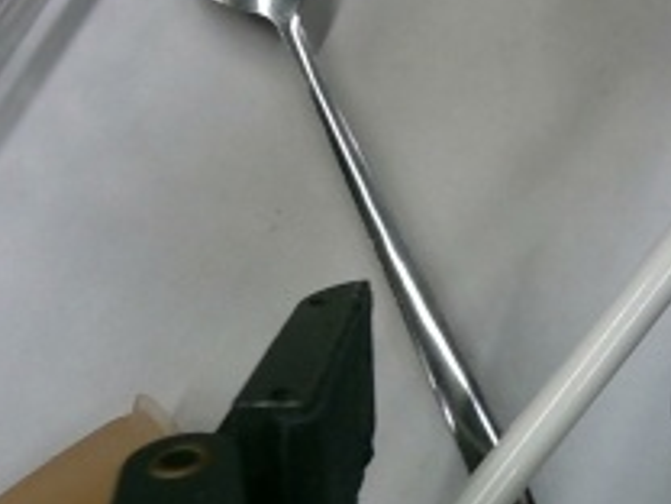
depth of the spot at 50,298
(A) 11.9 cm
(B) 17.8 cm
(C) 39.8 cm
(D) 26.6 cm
(B) 17.8 cm
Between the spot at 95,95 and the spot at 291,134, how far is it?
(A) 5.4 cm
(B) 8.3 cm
(A) 5.4 cm
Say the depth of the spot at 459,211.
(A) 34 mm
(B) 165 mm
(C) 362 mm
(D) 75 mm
(B) 165 mm
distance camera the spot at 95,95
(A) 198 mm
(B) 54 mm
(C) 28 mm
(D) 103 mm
(A) 198 mm
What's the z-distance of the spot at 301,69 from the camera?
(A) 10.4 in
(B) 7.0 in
(B) 7.0 in
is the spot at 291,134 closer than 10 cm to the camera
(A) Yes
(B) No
(B) No
